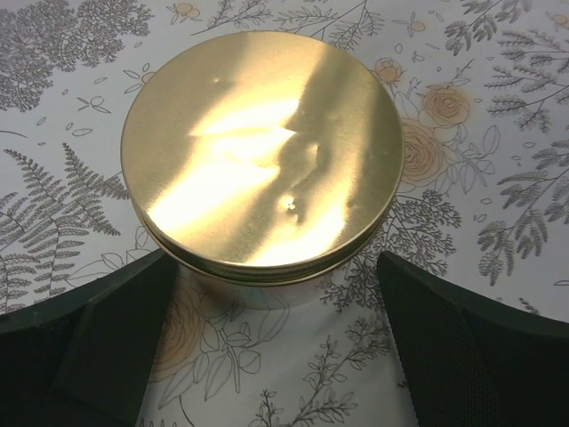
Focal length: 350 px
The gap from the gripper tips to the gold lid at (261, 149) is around 6.4 centimeters.
